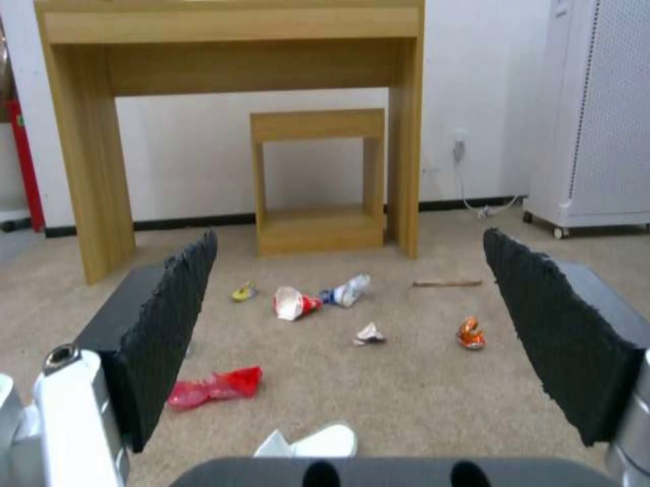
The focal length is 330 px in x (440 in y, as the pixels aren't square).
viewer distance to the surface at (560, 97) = 1.51 m
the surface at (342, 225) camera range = 1.56 m
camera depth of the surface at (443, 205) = 2.05 m
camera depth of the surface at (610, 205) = 1.52 m
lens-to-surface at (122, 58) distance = 1.44 m
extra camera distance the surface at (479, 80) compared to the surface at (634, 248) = 0.48 m
